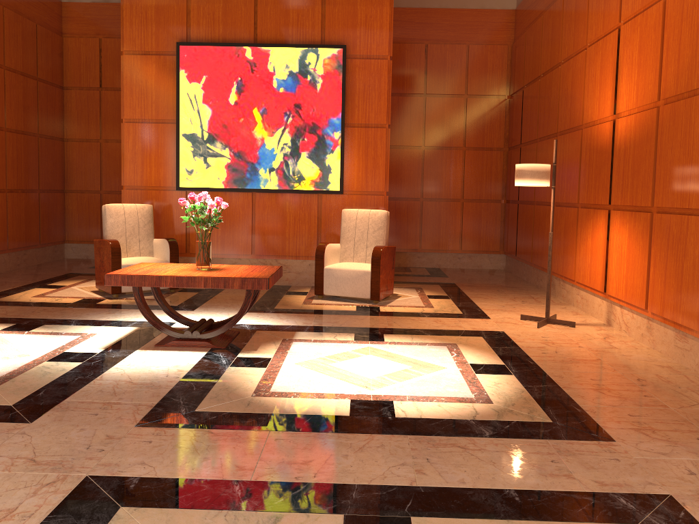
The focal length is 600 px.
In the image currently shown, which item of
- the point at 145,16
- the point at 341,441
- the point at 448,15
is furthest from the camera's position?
the point at 448,15

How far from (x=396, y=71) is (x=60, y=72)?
518 centimetres

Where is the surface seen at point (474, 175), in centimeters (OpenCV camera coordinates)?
(193, -97, 936)

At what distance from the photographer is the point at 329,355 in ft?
13.9

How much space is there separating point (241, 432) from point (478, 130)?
738 cm

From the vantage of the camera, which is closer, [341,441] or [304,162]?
[341,441]

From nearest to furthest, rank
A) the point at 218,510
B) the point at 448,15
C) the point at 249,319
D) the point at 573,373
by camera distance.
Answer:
the point at 218,510 < the point at 573,373 < the point at 249,319 < the point at 448,15

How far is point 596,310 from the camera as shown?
580cm

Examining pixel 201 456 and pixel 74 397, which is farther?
pixel 74 397

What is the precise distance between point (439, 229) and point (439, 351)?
16.9 ft

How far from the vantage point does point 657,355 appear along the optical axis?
445 cm

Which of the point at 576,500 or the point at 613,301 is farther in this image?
the point at 613,301

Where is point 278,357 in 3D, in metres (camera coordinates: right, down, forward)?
(-0.49, 0.83, 4.18)

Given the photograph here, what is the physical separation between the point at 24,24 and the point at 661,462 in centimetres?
901

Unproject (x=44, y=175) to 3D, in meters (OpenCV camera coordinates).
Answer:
(-4.49, -0.92, 8.92)

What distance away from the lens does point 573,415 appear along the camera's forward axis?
10.4ft

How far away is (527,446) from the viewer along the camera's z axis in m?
2.78

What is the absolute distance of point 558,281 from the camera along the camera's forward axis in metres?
6.95

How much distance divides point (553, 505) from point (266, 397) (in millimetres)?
1652

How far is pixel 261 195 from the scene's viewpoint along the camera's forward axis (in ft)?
23.9

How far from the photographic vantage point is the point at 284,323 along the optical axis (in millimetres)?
5245

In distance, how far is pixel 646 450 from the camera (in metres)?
2.76

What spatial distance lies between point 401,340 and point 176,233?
370 cm
